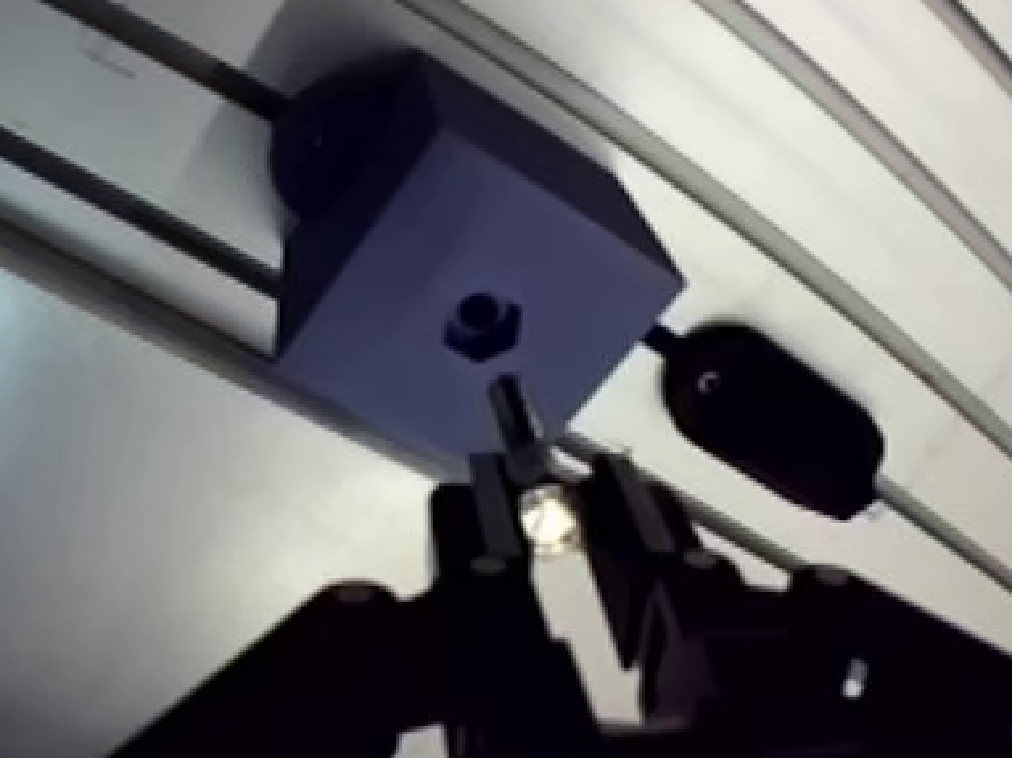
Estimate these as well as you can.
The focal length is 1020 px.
How wide does the hand have to open to take the blue-grey plastic block?
Approx. 110 millimeters
Give the depth of the blue-grey plastic block relative to the camera.
Approx. 228 millimeters
